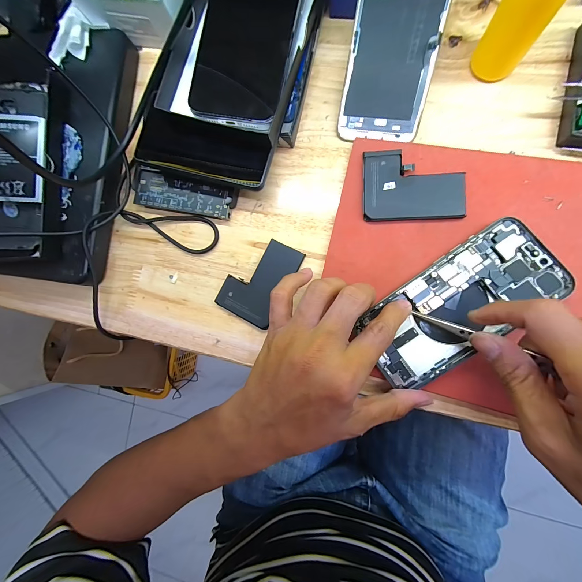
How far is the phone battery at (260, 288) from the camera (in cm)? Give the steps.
Edge pixels: (279, 242), (239, 317)
Physical size ≈ 7.7 cm
Size in pixels = √((279 − 239)² + (317 − 242)²) = 85 px
Focal length ≈ 260 px
Distance from the camera = focal length × physical size ÷ size in pixels = 260 × 7.7 ÷ 85 = 23.6 cm
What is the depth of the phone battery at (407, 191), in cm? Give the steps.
Edge pixels: (362, 185), (465, 186)
Physical size ≈ 8.3 cm
Size in pixels = √((465 − 362)² + (186 − 185)²) = 103 px
Distance from the camera = focal length × physical size ÷ size in pixels = 260 × 8.3 ÷ 103 = 21.0 cm
